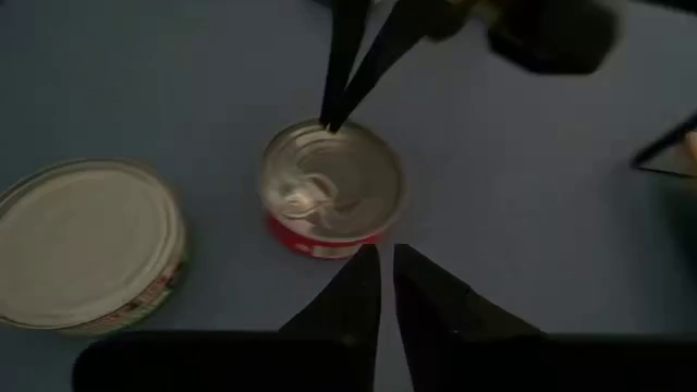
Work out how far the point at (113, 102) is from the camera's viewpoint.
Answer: 23.9 centimetres.
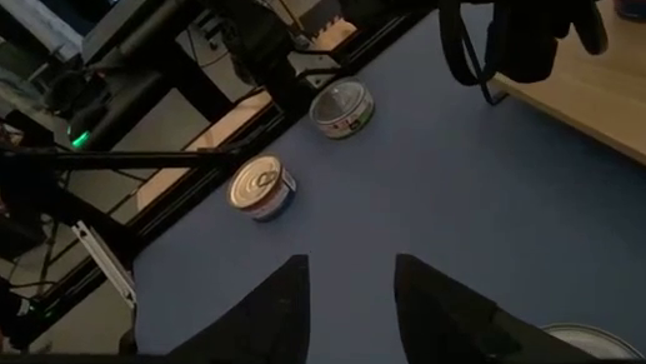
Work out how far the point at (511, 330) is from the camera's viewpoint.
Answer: 6.4 centimetres.
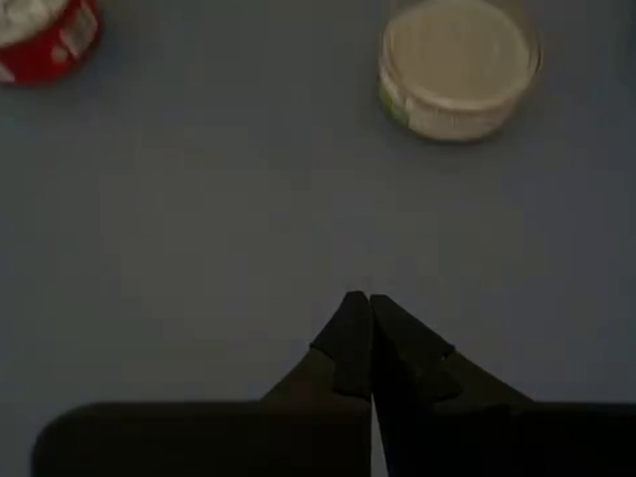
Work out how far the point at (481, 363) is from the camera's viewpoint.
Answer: 19.7 centimetres.
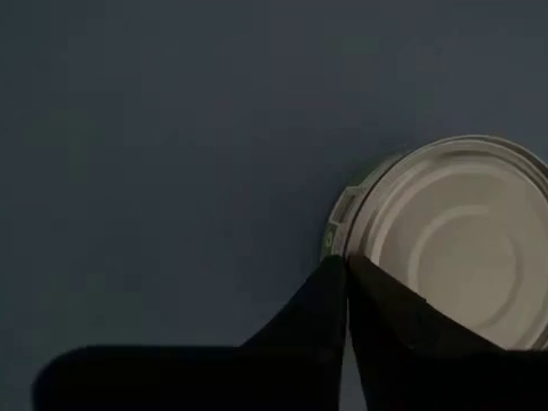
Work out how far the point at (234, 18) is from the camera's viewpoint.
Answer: 11.5 centimetres.
